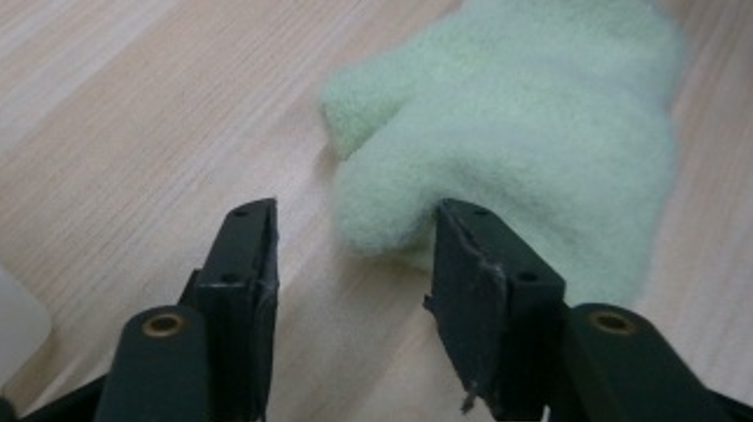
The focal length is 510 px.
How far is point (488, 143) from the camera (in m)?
0.093
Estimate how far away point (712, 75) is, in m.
0.154
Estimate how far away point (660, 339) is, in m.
0.062
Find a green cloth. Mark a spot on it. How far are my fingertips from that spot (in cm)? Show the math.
Where the fingertips would meet: at (362, 236), depth ≈ 11.4 cm
Green cloth: at (502, 115), depth ≈ 11.6 cm
Ahead = object depth - fingertip depth = 11.6 - 11.4 = 0.2 cm
Right of the fingertips ≈ 3.2 cm
Down from the fingertips ≈ -2.8 cm
Distance = √(ahead² + right² + down²) = √(0.2² + 3.2² + (-2.8)²) = 4.3 cm
